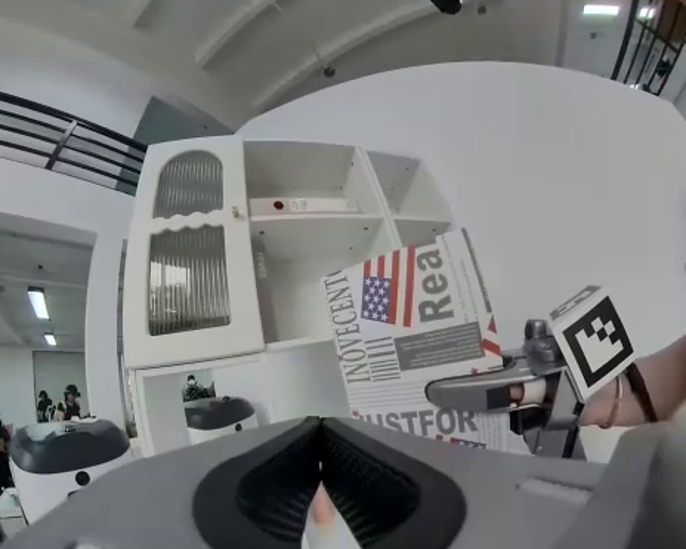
Input: How far from the camera would you say the book at (408, 330) is? Tell me briefly.
Output: About 23.5 centimetres from the camera.
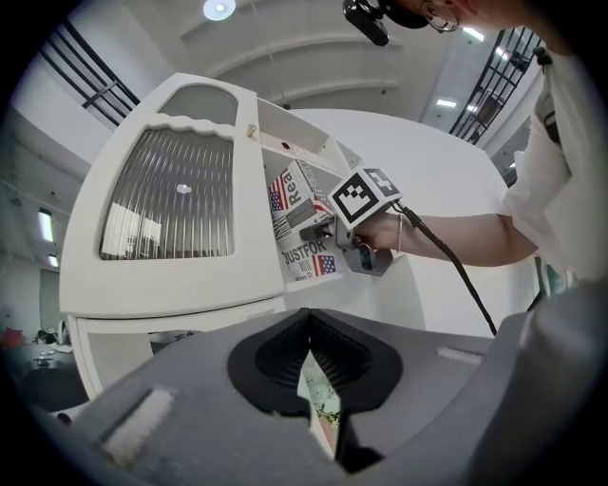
Input: How far from the camera would you say the book at (295, 224) is? Tell me briefly.
Output: About 33.5 centimetres from the camera.
